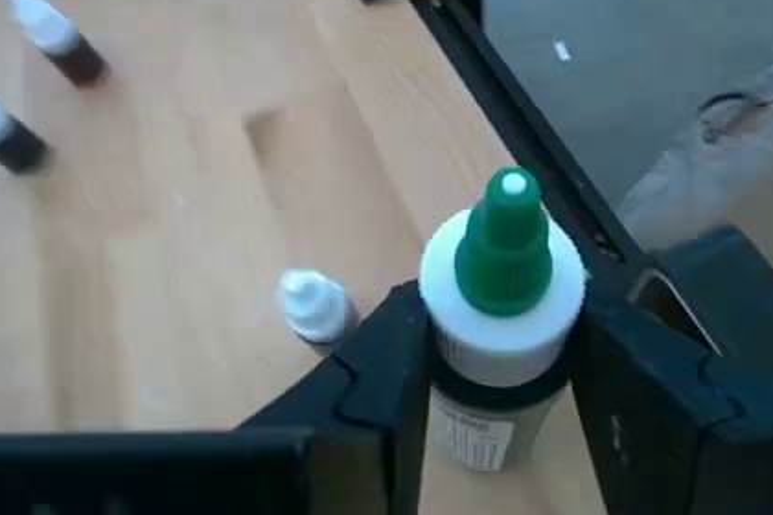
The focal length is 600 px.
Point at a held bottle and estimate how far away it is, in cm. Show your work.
Position in the image: (503, 298)
Opposite edges: (433, 319), (576, 319)
Size in pixels = 576 - 433 = 143 px
Physical size ~ 2.1 cm
Depth = focal length * physical size / size in pixels = 600 * 2.1 / 143 = 8.8 cm
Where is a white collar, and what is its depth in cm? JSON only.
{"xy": [488, 339], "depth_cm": 8.8}
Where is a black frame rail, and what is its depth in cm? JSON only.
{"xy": [470, 59], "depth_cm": 26.4}
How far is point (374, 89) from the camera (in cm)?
26.0
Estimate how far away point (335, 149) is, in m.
0.245
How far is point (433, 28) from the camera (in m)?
0.275
